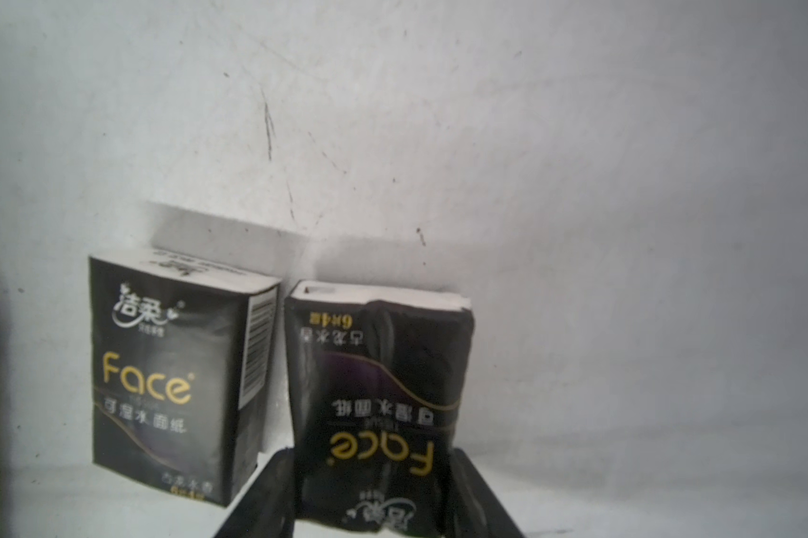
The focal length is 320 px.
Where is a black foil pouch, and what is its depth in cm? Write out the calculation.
Position in the image: (377, 342)
Edges: (290, 401), (457, 417)
Size in the image = sqrt((457 - 290)**2 + (417 - 401)**2) = 168 px
Real size ~ 4.2 cm
Depth = focal length * real size / size in the image = 320 * 4.2 / 168 = 8.0 cm
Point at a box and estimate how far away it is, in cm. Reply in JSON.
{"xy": [183, 313], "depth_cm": 8.1}
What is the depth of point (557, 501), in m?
0.101
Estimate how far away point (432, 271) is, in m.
0.092
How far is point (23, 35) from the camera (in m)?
0.092
